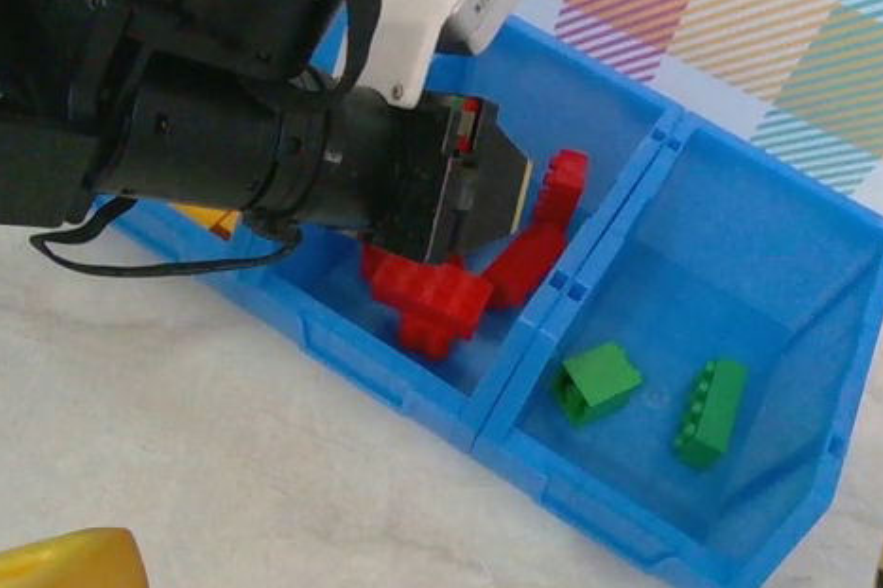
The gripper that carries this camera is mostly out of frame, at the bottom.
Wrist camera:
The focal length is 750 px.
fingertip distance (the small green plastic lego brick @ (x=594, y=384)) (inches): 13.5
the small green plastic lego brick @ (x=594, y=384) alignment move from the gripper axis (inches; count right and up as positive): [2.0, -6.6]
